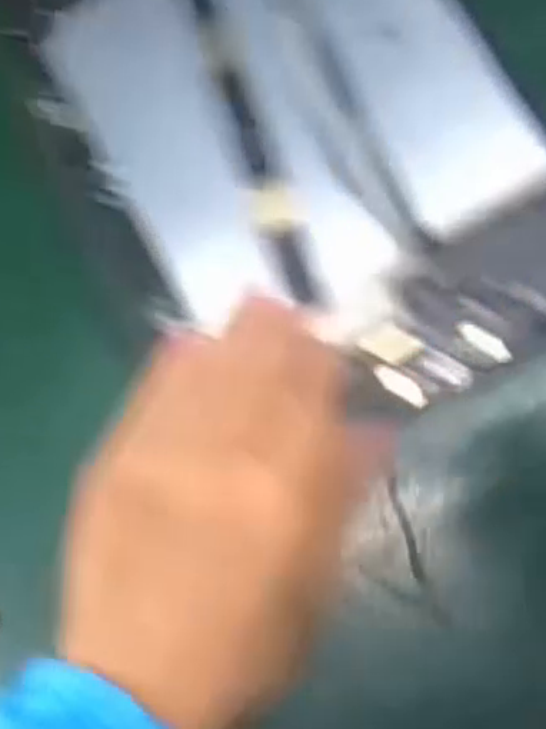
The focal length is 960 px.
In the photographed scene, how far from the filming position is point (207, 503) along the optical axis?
240 mm

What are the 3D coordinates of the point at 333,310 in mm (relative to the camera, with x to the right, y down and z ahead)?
(20, -17, 315)

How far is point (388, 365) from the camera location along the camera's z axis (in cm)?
30.9

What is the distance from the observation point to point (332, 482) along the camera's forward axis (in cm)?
26.3

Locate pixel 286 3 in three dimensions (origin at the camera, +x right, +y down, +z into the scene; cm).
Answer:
(0.5, -12.3, 34.5)

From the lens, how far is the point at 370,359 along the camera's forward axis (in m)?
0.310

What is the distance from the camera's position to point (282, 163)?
33.2 centimetres

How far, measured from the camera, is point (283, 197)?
0.330 meters

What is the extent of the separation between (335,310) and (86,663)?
13.6cm

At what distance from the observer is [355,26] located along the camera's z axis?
13.49 inches

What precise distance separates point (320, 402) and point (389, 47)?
0.446ft

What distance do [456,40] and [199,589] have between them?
211 mm

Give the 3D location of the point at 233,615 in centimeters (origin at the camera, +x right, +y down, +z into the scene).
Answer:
(-1.0, 6.6, 24.6)

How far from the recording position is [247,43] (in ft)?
1.127

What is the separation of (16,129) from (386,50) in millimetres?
131

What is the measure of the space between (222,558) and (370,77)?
179 millimetres

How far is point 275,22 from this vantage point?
1.128 feet
